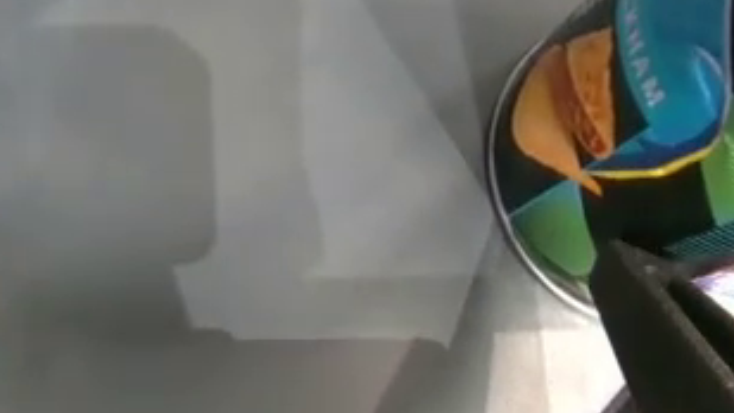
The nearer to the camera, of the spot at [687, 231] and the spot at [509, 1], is the spot at [687, 231].
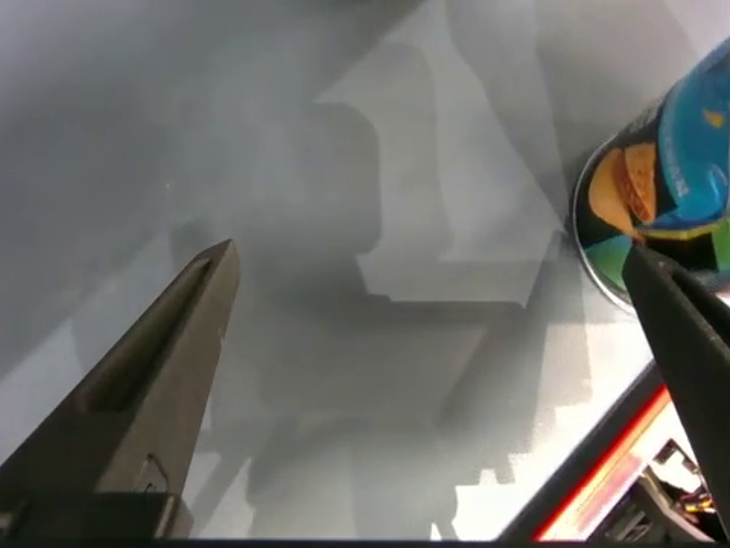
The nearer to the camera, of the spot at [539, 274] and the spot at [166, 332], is the spot at [166, 332].
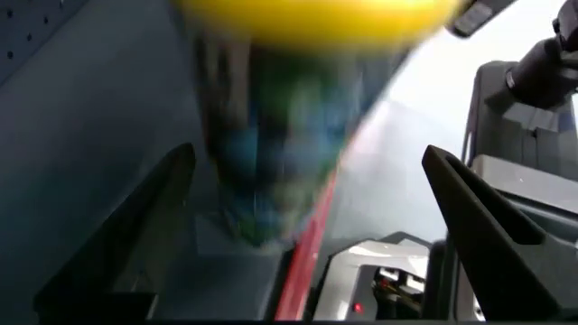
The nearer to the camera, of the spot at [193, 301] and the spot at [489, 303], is the spot at [489, 303].
